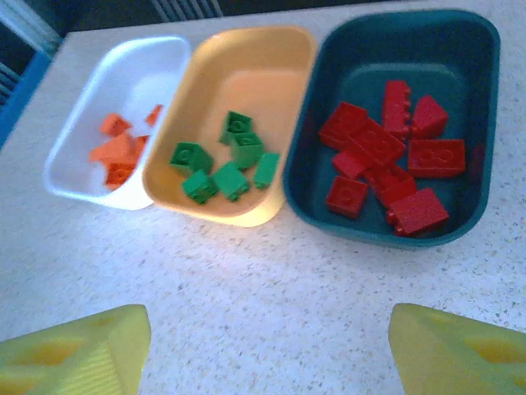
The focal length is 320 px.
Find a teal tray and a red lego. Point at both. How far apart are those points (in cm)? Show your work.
Teal tray: at (445, 51), depth ≈ 33.8 cm
Red lego: at (431, 158), depth ≈ 30.0 cm
Gap in the image plane ≈ 12.4 cm
Depth gap = 33.8 - 30.0 = 3.8 cm
Straight-line distance = √(gap in the image plane² + depth gap²) = √(12.4² + 3.8²) = 13.0 cm
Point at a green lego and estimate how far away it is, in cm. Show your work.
Position in the image: (231, 181)
Edges: (220, 190), (242, 173)
Size in pixels = √((242 - 220)² + (190 - 173)²) = 28 px
True size ≈ 3.2 cm
Distance = focal length · true size / size in pixels = 320 · 3.2 / 28 = 36.6 cm
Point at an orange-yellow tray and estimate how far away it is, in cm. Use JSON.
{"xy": [251, 72], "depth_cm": 43.5}
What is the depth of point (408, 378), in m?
0.083
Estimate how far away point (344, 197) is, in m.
0.318
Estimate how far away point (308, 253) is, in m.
0.330
